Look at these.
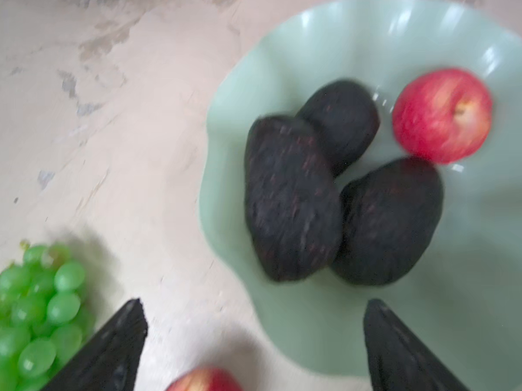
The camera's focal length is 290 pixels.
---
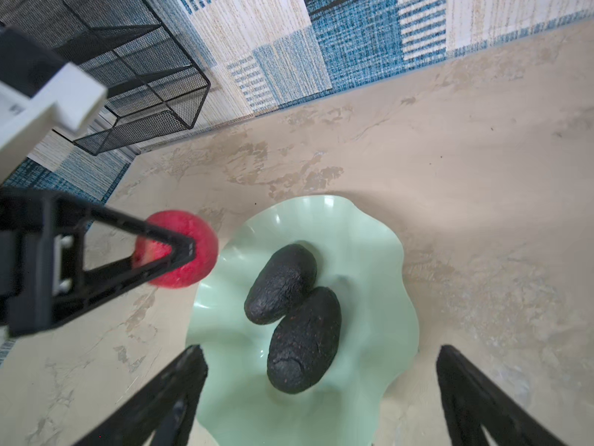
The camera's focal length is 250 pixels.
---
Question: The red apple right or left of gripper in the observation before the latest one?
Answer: Right

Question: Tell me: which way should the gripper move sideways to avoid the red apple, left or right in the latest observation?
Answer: Right

